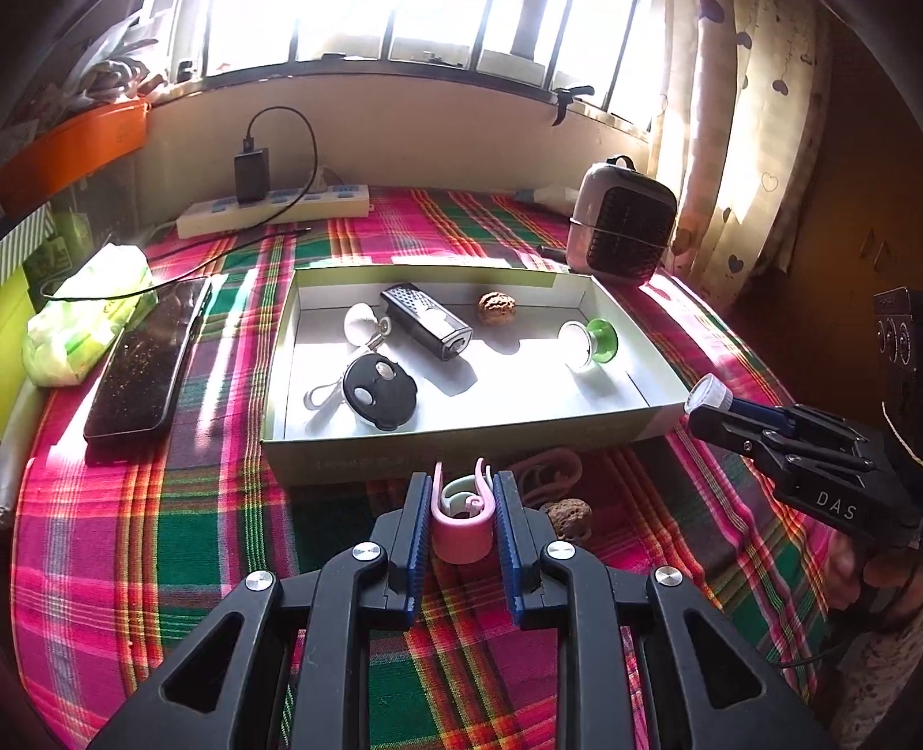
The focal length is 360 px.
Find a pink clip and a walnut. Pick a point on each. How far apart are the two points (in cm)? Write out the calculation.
Pink clip: at (460, 540), depth ≈ 10.2 cm
Walnut: at (495, 308), depth ≈ 24.5 cm
Gap across the image ≈ 10.7 cm
Depth gap = 24.5 - 10.2 = 14.3 cm
Total distance = sqrt(gap across the image^2 + depth gap^2) = sqrt(10.7^2 + 14.3^2) = 17.9 cm
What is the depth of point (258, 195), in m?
0.340
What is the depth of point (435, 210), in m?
0.442
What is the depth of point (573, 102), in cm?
45.9
